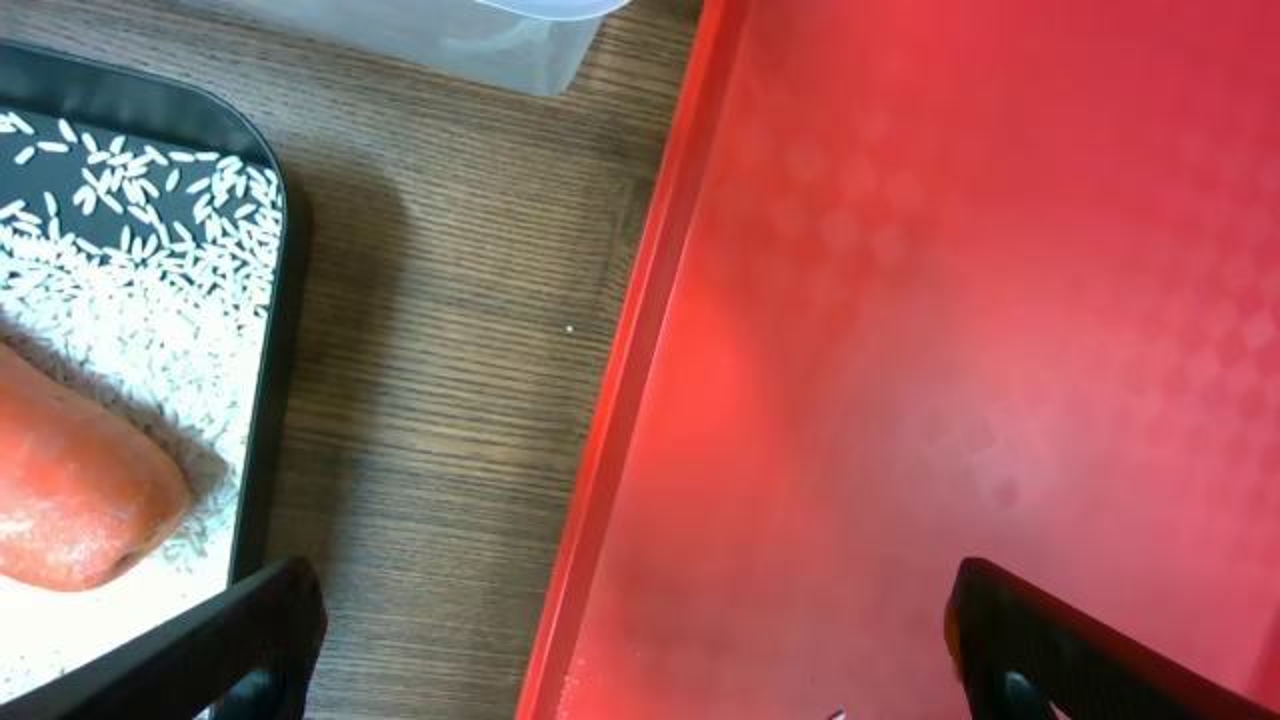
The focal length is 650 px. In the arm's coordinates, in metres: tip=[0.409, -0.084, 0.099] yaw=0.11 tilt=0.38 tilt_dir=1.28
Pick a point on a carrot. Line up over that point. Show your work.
Carrot: pixel (71, 491)
Where the gripper would land: (583, 434)
Offset right in the picture ≈ -0.118 m
Offset up in the picture ≈ -0.002 m
Picture right, in the arm's axes = (cos(yaw), sin(yaw)) = (cos(0.11), sin(0.11)) = (0.994, 0.110)
Picture up, in the arm's axes = (-sin(yaw), cos(yaw)) = (-0.110, 0.994)
Move = offset right × picture right + offset up × picture up = -0.118 × (0.994, 0.110) + (-0.002) × (-0.110, 0.994) = (-0.117, -0.015) m
Target = tip + move = (0.409, -0.084) + (-0.117, -0.015) = (0.292, -0.099) m
Distance to move = √((-0.117)² + (-0.015)²) = 0.118 m
Lined up already (within 0.02 m)? 0.118 ≥ 0.02, so no
